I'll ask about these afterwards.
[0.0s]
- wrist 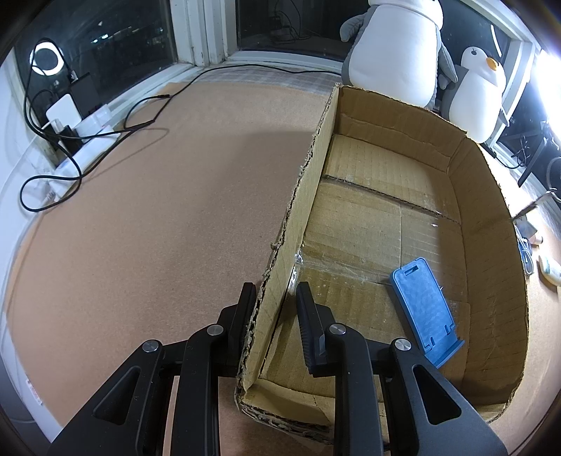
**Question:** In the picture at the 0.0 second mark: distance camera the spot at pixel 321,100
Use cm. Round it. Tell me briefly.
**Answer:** Depth: 27cm.

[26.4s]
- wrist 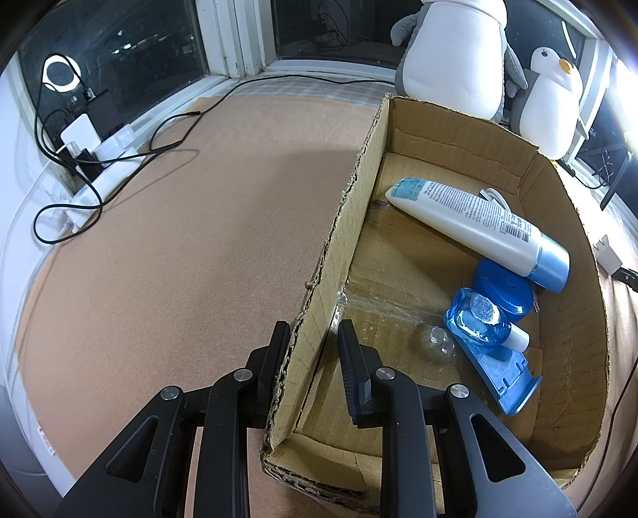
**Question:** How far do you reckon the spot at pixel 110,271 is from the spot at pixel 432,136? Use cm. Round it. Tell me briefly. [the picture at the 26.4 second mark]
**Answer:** Around 32cm.

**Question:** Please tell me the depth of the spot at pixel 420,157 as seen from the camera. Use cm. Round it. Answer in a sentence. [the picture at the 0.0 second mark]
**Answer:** It's 20cm away.

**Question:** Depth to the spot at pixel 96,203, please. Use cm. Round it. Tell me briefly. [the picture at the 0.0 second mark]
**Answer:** Roughly 17cm from the viewpoint.

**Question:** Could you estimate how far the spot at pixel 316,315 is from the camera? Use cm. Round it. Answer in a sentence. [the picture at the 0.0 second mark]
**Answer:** It's about 9cm away.

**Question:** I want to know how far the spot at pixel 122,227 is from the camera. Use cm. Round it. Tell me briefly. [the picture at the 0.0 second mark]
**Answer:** Somewhere near 16cm.

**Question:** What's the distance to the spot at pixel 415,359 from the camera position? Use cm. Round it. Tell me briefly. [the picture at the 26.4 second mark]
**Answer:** 12cm or so.

